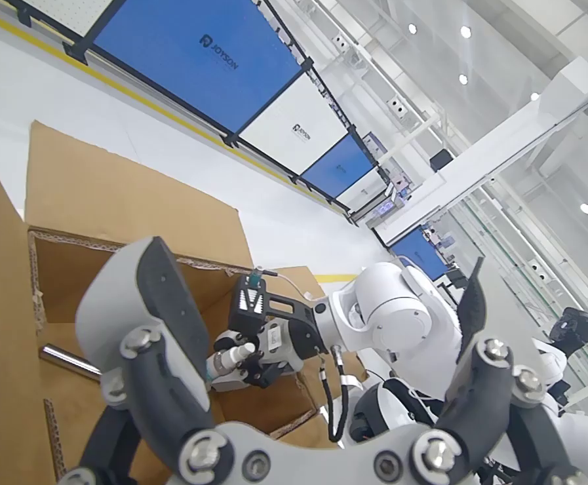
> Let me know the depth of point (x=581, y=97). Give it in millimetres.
4347 mm
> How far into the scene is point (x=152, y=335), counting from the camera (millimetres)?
78 mm
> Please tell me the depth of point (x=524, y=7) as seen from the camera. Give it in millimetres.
4644 mm
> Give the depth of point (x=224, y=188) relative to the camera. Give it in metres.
2.633 m
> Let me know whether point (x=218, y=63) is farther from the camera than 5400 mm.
no
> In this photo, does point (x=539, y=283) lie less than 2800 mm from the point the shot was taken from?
no
